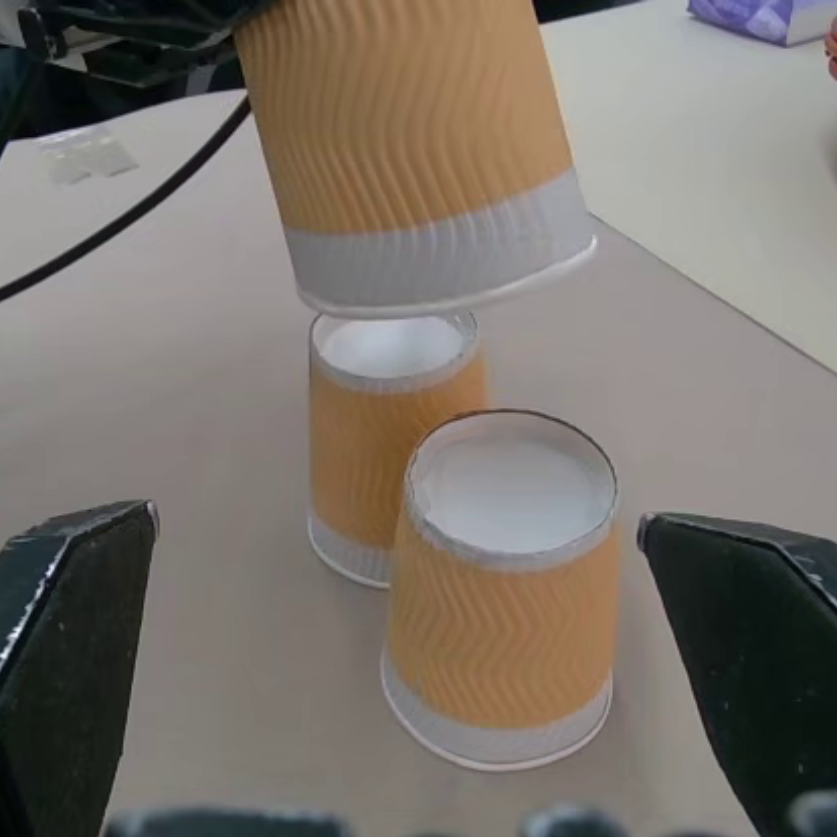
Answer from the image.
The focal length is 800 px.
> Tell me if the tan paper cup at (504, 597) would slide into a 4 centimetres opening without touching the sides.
No.
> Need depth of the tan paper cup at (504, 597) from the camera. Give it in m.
About 0.182 metres.
